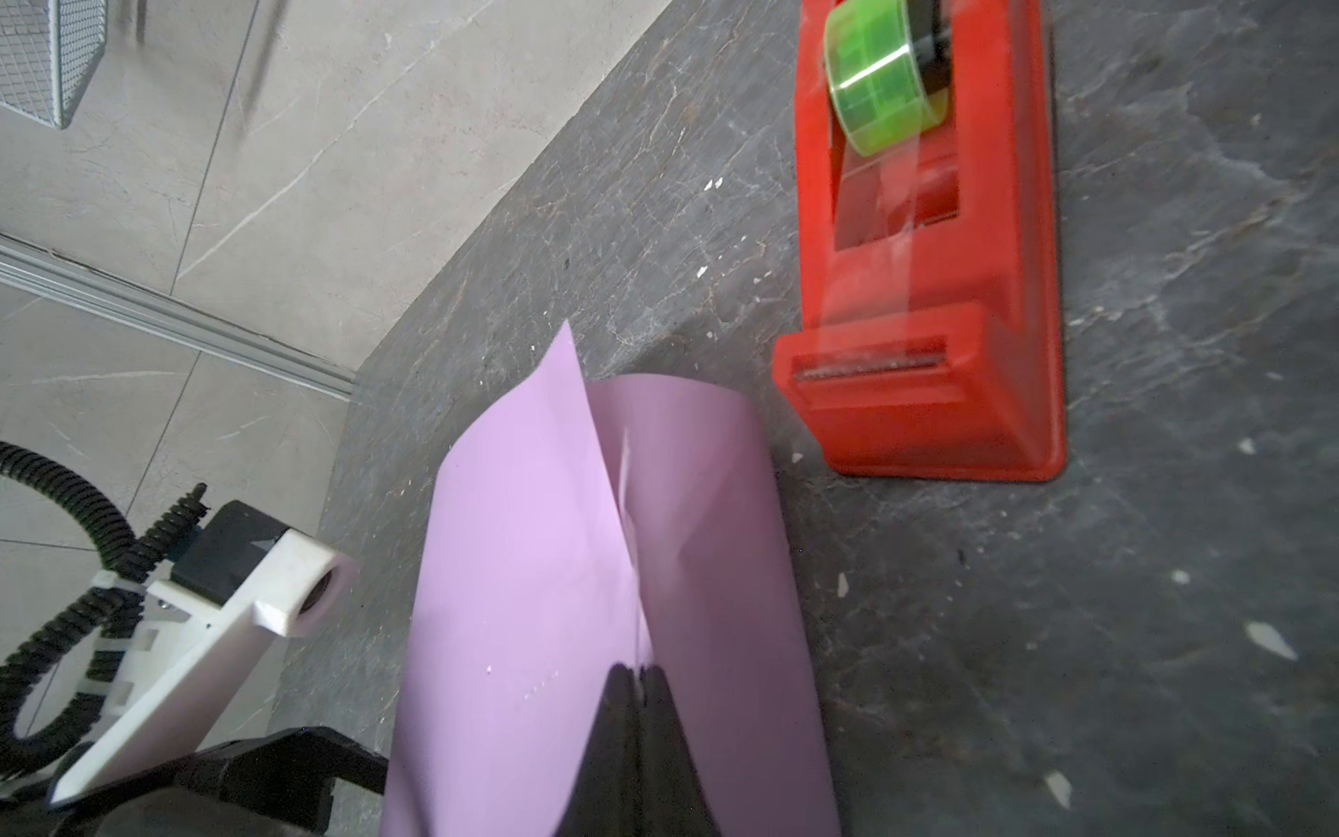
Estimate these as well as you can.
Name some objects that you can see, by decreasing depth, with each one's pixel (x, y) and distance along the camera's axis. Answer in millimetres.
green tape roll: [880, 98]; 120 mm
red tape dispenser: [929, 344]; 95 mm

